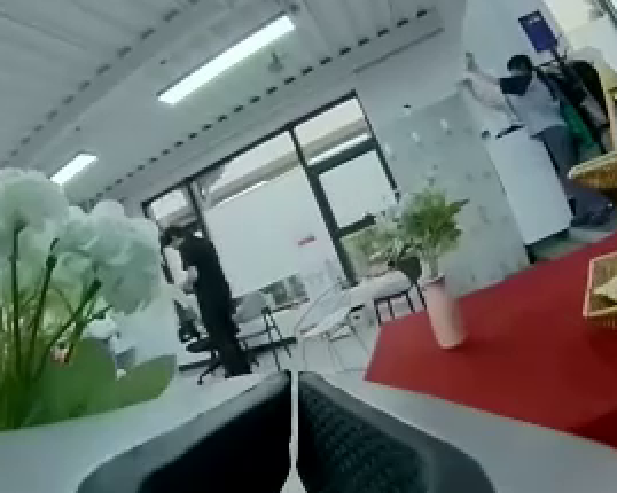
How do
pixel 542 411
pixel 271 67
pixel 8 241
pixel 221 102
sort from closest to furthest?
pixel 8 241
pixel 542 411
pixel 271 67
pixel 221 102

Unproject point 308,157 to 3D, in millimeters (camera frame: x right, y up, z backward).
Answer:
(3, 1062, -4013)

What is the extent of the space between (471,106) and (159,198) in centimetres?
397.6

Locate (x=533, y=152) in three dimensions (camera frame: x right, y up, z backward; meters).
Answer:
(2.020, 0.801, -2.720)

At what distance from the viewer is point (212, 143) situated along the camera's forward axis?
4133mm

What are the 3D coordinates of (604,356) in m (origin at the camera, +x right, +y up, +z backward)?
(0.354, -0.140, -0.341)

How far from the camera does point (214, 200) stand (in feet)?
14.033

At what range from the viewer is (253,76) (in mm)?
3315

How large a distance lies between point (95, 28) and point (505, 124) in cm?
358.8

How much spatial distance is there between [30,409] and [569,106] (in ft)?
13.043

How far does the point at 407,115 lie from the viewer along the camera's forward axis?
10.079ft

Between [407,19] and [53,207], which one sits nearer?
[53,207]

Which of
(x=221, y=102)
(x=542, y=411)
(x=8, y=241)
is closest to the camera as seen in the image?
(x=8, y=241)

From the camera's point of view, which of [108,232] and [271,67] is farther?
[271,67]

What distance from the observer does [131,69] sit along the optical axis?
2.180 meters

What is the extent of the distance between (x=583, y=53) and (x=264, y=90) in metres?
3.568

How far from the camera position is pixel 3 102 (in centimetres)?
203.9

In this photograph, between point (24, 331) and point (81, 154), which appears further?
point (81, 154)

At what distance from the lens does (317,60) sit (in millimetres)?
3498

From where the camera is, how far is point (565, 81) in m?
2.716

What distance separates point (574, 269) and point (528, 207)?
255.6 cm

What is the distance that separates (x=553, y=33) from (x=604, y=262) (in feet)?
13.165

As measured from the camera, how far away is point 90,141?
3155 mm
